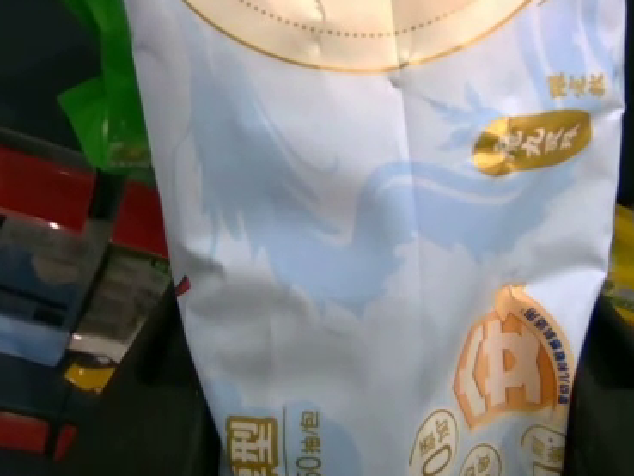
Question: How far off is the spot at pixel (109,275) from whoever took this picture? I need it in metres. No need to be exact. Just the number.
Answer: 0.70

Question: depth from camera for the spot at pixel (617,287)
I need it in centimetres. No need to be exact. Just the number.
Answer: 40

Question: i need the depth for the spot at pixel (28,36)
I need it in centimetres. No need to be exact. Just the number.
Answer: 36

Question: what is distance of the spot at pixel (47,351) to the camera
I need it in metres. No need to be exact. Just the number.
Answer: 0.64

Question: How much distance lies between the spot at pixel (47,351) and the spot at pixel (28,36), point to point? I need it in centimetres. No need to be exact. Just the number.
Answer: 40

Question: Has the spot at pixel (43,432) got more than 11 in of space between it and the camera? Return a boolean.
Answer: true

